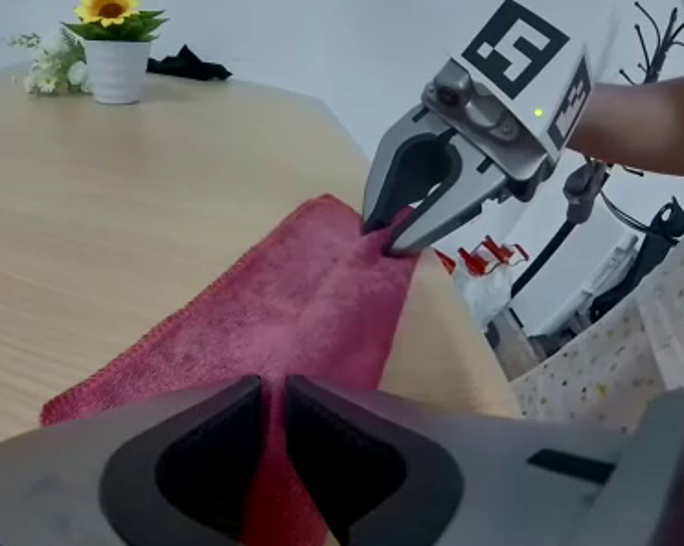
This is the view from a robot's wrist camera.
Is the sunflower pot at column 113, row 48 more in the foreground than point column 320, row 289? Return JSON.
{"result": false}
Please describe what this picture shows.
Two grippers hold a red cloth at the edge of a light wooden table, with potted flowers and a dark item standing farther back on the tabletop.
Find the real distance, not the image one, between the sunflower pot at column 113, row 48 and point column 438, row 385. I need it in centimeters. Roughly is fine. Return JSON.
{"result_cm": 51}
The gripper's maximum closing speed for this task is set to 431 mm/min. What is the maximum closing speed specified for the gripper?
431 mm/min
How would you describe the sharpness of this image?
The image is somewhat soft, with fine details slightly blurred.
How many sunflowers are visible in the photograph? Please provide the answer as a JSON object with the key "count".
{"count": 1}
